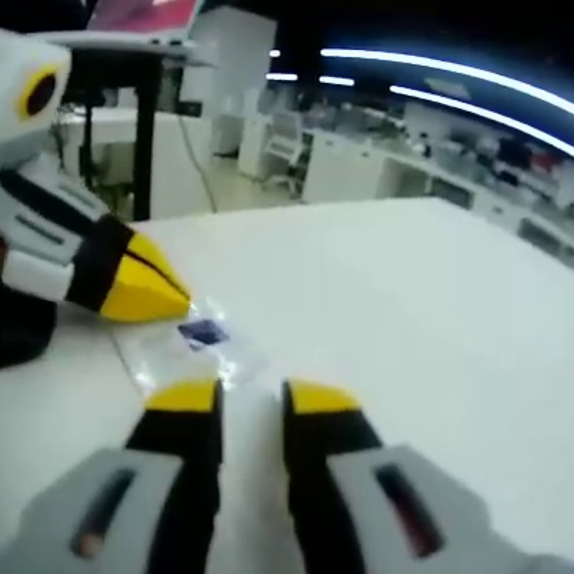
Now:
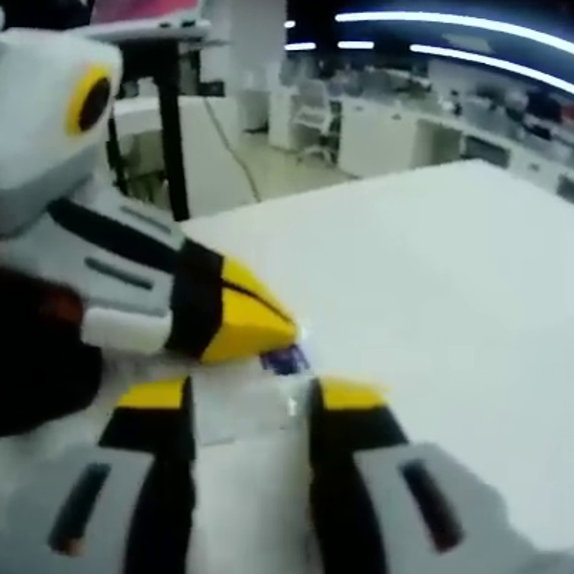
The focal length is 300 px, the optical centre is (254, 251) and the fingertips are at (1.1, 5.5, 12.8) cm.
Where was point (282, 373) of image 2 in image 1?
[201, 343]
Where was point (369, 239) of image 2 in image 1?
[314, 251]
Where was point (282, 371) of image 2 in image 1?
[201, 342]
